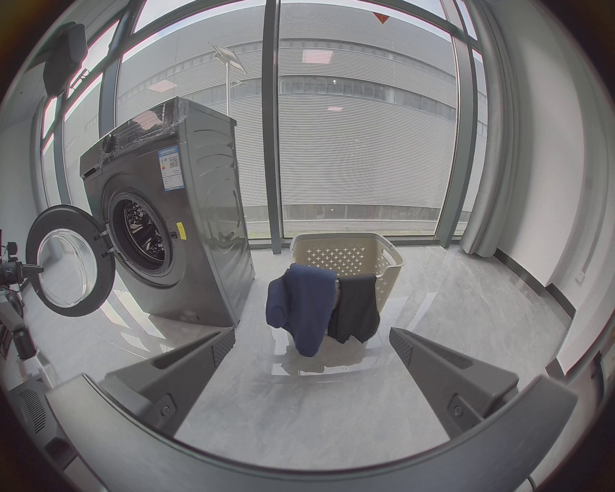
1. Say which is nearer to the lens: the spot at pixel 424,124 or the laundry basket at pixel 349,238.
the laundry basket at pixel 349,238
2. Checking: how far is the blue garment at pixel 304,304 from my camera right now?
The camera is 465 millimetres from the blue garment at pixel 304,304.
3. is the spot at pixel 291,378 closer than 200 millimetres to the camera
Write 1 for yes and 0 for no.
0
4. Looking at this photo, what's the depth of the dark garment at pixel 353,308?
The depth is 498 millimetres.
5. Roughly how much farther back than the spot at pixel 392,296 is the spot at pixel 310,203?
Close to 393 millimetres.
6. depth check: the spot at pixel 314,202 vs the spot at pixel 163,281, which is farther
It's the spot at pixel 314,202.
